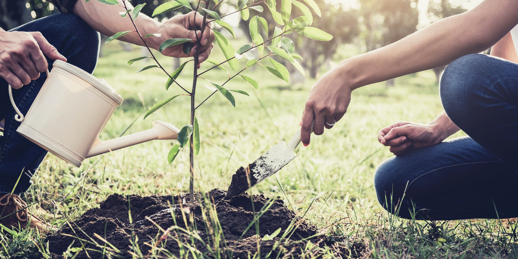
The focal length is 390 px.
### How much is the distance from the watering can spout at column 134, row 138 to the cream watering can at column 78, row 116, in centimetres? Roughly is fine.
11 centimetres

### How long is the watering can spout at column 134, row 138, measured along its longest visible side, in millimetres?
191 millimetres

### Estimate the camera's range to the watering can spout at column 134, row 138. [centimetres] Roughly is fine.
78 centimetres

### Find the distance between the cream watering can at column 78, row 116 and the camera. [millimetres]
744 millimetres

